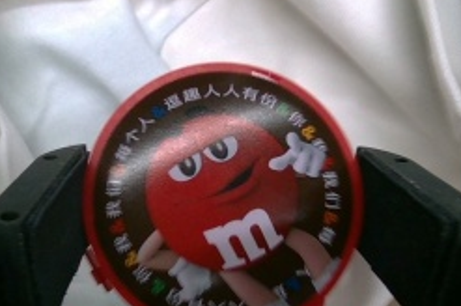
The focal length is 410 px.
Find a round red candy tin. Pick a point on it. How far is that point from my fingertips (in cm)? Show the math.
Where the fingertips would meet: at (230, 196), depth: about 11.2 cm
Round red candy tin: at (223, 189), depth: about 8.8 cm
Ahead = object depth - fingertip depth = 8.8 - 11.2 = -2.4 cm
Right of the fingertips: about -0.4 cm
Down from the fingertips: about -0.3 cm
Total distance = sqrt(ahead^2 + right^2 + down^2) = sqrt((-2.4)^2 + (-0.4)^2 + (-0.3)^2) = 2.5 cm
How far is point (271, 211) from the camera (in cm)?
8.8
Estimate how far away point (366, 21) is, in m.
0.148
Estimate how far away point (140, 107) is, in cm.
9.0
